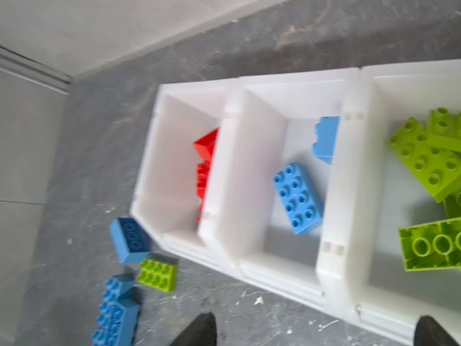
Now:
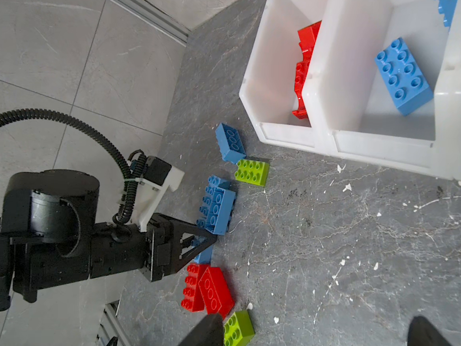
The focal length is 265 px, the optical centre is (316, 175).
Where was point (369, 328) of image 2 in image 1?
out of view
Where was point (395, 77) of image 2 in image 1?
[291, 204]
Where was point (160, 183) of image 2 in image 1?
moved
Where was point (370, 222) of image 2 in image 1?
[282, 340]
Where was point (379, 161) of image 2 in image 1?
[282, 294]
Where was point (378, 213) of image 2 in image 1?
[289, 331]
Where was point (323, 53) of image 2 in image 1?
[217, 194]
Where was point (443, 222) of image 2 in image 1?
[343, 343]
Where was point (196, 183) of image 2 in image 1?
[92, 278]
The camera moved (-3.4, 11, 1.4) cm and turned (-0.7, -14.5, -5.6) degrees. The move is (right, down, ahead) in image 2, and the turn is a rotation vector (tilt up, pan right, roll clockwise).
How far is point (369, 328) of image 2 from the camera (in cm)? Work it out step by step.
Same point in image 1: out of view, so can't triangulate
Depth ≈ 23.9 cm
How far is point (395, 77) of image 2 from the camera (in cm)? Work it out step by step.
Same point in image 1: (291, 204)
Lens distortion: small, but non-square pixels can throw off triangulation
Depth ≈ 24.5 cm
